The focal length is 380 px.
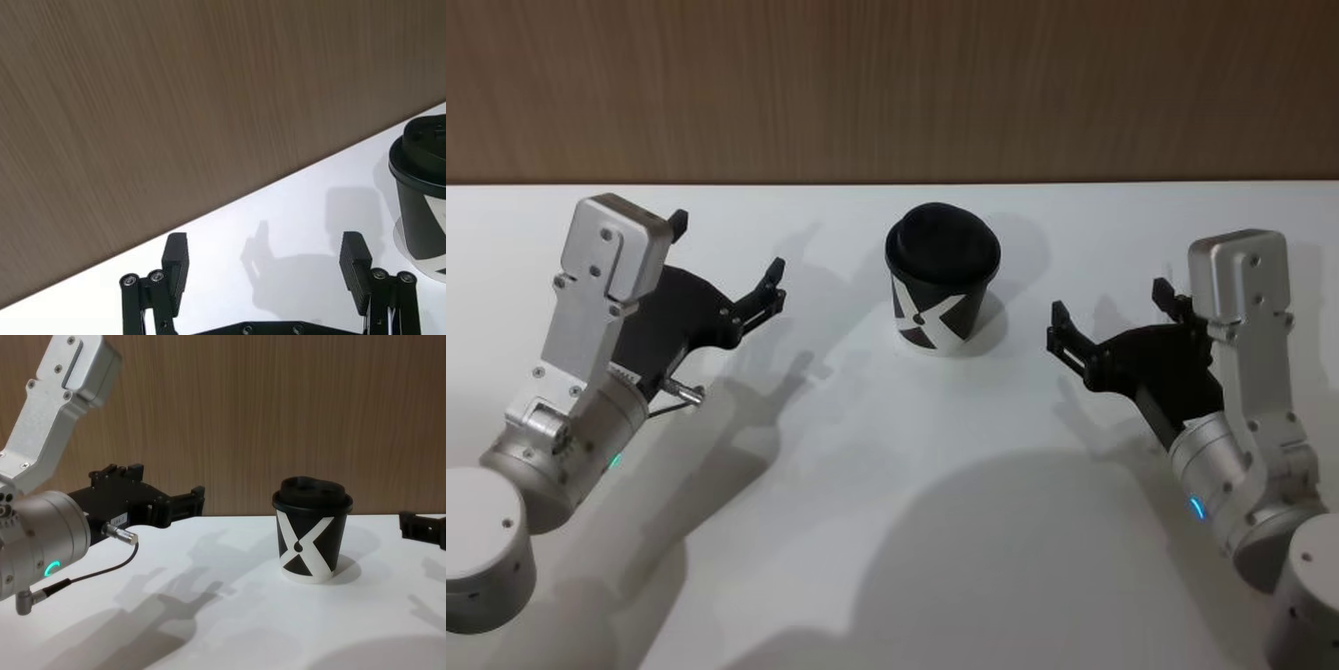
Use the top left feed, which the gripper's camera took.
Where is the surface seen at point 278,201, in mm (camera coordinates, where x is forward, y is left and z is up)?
(396, -60, -37)

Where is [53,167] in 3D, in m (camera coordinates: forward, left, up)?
(0.338, 0.147, 0.000)

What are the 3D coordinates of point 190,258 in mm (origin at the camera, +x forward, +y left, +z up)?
(352, 30, -85)

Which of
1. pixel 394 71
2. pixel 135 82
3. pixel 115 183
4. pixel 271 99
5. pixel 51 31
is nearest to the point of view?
pixel 51 31

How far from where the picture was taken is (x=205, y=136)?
386mm

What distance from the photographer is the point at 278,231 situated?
1.166ft

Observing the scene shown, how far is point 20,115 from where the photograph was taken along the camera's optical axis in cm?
31.3

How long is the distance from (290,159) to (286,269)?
16.3 centimetres

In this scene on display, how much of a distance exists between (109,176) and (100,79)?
9.1cm

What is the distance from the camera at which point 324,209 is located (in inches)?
14.43

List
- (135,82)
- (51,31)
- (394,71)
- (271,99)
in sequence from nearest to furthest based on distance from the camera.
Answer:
1. (51,31)
2. (135,82)
3. (271,99)
4. (394,71)

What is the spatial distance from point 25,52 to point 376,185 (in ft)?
1.112

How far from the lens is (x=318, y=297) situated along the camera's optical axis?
0.278 metres

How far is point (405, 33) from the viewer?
17.19 inches

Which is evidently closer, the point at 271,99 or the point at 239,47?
the point at 239,47

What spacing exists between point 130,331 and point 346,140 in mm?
385

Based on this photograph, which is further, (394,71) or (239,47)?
(394,71)

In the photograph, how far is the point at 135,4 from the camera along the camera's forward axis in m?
0.314

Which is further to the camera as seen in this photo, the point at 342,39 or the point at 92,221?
the point at 342,39

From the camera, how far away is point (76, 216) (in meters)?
0.363

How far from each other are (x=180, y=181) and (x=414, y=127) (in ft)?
0.765

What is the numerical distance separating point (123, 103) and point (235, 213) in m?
0.158

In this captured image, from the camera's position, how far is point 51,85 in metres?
0.313
